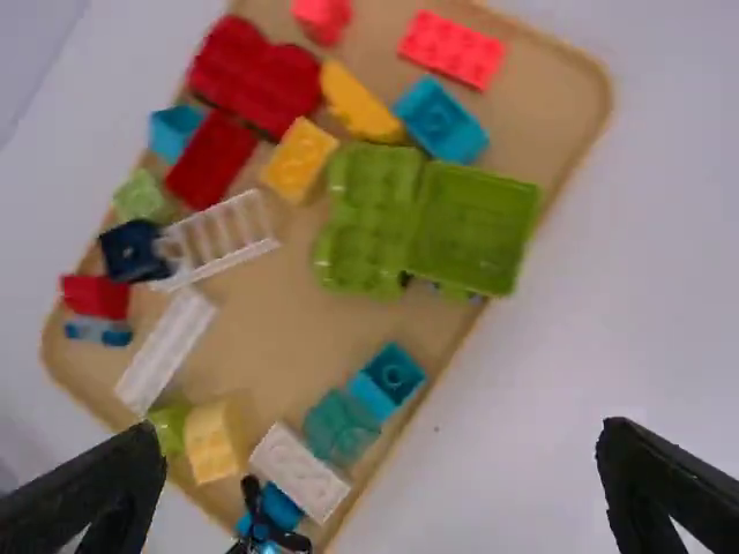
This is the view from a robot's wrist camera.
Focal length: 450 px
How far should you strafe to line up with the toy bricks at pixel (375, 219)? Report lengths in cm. 0.3 to the left
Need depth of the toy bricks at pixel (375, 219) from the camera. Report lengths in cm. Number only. 27.6
